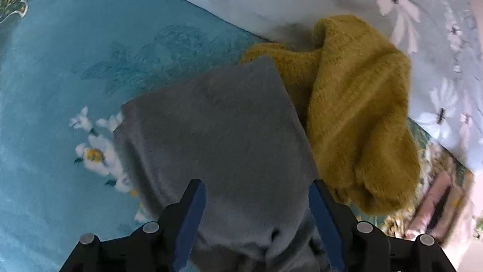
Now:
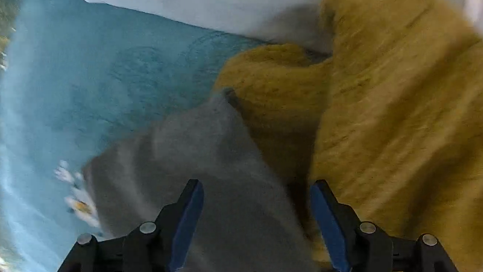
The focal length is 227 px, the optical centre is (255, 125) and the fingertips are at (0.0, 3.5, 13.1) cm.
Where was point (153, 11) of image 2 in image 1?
[200, 4]
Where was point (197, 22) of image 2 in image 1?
[230, 20]
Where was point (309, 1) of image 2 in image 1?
[299, 22]
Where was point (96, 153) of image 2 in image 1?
[127, 101]
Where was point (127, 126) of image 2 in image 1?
[165, 80]
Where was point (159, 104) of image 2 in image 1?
[195, 67]
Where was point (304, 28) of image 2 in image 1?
[293, 37]
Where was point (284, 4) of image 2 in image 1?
[285, 21]
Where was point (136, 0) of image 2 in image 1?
out of view
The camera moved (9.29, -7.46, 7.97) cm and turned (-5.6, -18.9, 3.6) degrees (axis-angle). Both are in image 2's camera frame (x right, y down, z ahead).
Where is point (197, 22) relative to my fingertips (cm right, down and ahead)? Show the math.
In image 1: (230, 20)
Lens distortion: significant, but it mostly cancels in the depth
Without the rotation = (230, 20) rotated by (5.6, 18.9, -3.6) degrees = (299, -11)
Parallax in x = 299 - 197 = 102 px
Pixels from centre = 299 - 255 = 44 px
Depth = (focal length · move right - pixels from centre · move ahead) / parallax = (227 · 9.29 - 44 · 7.97) / 102 = (2108.83 - 350.68) / 102 = 1758.15 / 102 = 17.2 cm
Right of the camera ≈ -4.9 cm
Down from the camera ≈ -8.6 cm
From the fingertips = (right, down, depth) - fingertips = (-4.9, -8.6, 17.2) - (0.0, 3.5, 13.1) = (-4.9, -12.1, 4.1) cm
Is that point where the fingertips would close? no
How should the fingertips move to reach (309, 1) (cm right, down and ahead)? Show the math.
In image 1: (299, 22)
Lens distortion: significant, but it mostly cancels in the depth
Without the rotation = (299, 22) rotated by (5.6, 18.9, -3.6) degrees = (382, -28)
Parallax in x = 382 - 309 = 73 px
Pixels from centre = 382 - 255 = 127 px
Depth = (focal length · move right - pixels from centre · move ahead) / parallax = (227 · 9.29 - 127 · 7.97) / 73 = (2108.83 - 1012.19) / 73 = 1096.64 / 73 = 15.0 cm
Right of the camera ≈ 4.1 cm
Down from the camera ≈ -9.3 cm
From the fingertips = (right, down, depth) - fingertips = (4.1, -9.3, 15.0) - (0.0, 3.5, 13.1) = (4.1, -12.8, 1.9) cm
Is that point where the fingertips would close? no
